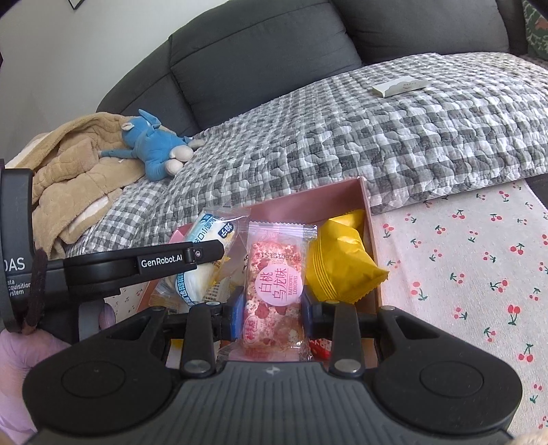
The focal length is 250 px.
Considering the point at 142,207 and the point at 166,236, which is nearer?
the point at 166,236

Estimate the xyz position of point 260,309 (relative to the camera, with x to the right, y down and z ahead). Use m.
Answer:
(-0.006, 0.038, 0.124)

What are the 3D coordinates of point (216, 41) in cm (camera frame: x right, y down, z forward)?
(-17.5, -61.2, 63.4)

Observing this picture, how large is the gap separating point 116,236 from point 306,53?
2.247ft

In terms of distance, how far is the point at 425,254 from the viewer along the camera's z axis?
0.20 metres

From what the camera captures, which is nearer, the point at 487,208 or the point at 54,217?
the point at 487,208

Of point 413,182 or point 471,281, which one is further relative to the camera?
point 413,182

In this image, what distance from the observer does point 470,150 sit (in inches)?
8.09

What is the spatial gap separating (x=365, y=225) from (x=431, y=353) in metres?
0.16

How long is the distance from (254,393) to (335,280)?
0.12m

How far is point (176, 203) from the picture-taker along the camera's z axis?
406 mm

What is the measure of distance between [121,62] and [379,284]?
134.8 centimetres

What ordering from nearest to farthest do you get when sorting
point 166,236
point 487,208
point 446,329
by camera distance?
point 446,329
point 487,208
point 166,236

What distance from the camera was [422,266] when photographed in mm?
195

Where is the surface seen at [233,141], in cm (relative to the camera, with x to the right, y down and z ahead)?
(-8.1, -19.3, 51.7)

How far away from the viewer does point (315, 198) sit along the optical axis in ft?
0.87

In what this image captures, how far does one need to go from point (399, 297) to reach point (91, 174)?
0.88m

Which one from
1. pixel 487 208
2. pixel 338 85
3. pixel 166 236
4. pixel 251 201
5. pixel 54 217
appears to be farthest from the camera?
pixel 54 217

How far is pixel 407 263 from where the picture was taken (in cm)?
20.5

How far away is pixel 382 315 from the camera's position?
8.3 cm

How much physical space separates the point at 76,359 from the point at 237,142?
0.50m

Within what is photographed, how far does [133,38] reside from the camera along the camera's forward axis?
0.77 m

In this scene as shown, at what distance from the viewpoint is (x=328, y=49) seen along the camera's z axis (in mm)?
574
